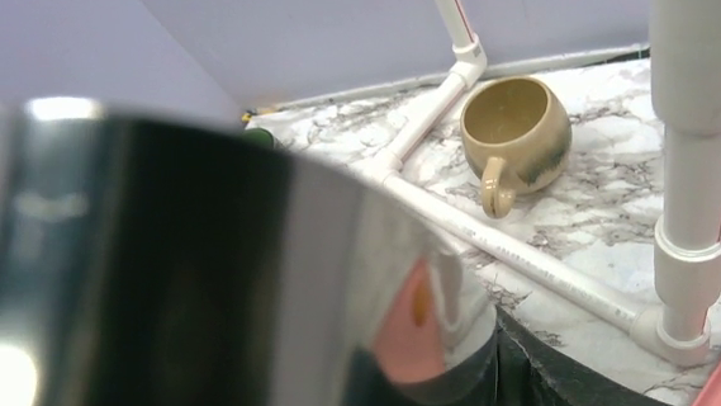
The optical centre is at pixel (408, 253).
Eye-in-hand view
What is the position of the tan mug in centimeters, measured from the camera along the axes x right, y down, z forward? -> (10.6, -12.9, 49.4)
